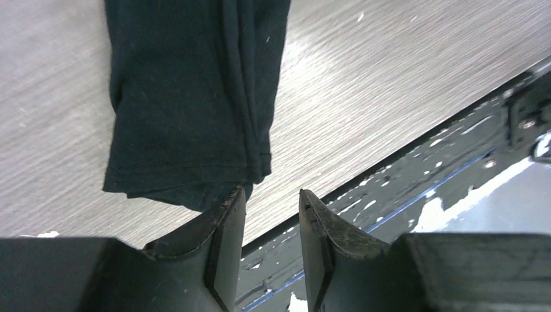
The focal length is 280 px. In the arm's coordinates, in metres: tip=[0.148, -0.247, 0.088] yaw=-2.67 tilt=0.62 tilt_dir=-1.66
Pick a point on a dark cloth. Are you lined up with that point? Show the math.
Dark cloth: at (197, 49)
Going straight down, the gripper lands at: (239, 151)
Offset right in the picture ≈ -0.024 m
Offset up in the picture ≈ 0.072 m
Picture right, in the arm's axes = (cos(yaw), sin(yaw)) = (cos(-2.67), sin(-2.67)) = (-0.891, -0.454)
Picture up, in the arm's axes = (-sin(yaw), cos(yaw)) = (0.454, -0.891)
Move = offset right × picture right + offset up × picture up = -0.024 × (-0.891, -0.454) + 0.072 × (0.454, -0.891) = (0.054, -0.053) m
Goal = tip + move = (0.148, -0.247) + (0.054, -0.053) = (0.202, -0.300) m
Length of the move = √(0.054² + (-0.053)²) = 0.076 m
Lined up (within 0.02 m)? 0.076 ≥ 0.02, so no
